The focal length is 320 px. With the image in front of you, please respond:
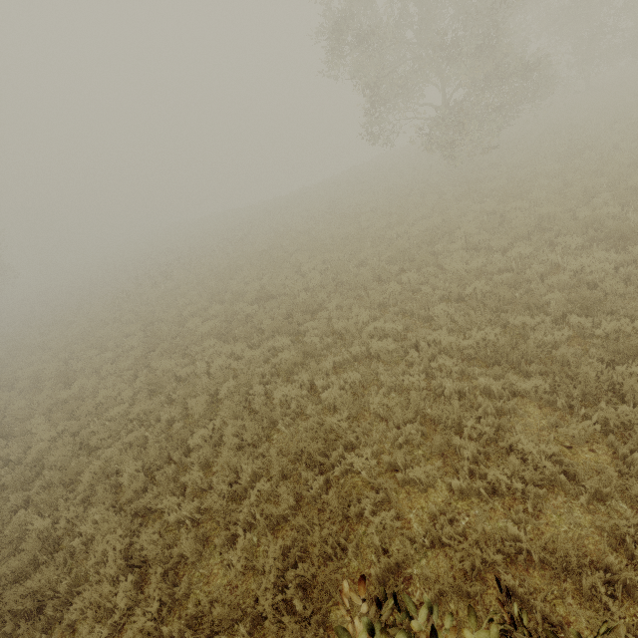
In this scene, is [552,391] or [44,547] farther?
[44,547]

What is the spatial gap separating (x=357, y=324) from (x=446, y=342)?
2409mm

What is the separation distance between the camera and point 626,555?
11.3ft

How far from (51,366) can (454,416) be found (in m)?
16.5

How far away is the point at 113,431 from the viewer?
27.6 feet

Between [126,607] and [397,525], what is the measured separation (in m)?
3.94

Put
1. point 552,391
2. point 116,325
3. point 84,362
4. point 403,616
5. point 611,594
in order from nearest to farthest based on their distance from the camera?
point 403,616 < point 611,594 < point 552,391 < point 84,362 < point 116,325

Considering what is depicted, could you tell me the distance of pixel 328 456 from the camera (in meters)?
5.69

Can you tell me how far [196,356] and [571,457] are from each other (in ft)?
32.4

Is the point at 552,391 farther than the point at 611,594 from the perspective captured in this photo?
Yes

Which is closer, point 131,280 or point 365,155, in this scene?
point 131,280

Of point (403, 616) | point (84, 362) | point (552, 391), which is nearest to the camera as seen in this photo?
point (403, 616)

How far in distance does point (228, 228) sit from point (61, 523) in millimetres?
27363

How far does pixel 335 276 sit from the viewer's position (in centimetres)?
1227

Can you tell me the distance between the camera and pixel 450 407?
5.14 metres

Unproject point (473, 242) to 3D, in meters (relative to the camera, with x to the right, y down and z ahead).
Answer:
(4.95, -2.45, 10.24)

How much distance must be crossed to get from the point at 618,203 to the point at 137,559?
1429 cm

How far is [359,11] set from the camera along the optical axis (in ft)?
52.0

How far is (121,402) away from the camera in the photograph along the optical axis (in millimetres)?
9859

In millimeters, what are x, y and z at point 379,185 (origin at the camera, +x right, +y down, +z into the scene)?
(4216, -9302, 22297)

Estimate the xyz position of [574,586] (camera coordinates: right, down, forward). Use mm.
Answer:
(2748, 2876, 3428)

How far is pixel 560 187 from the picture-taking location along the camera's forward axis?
11.6m
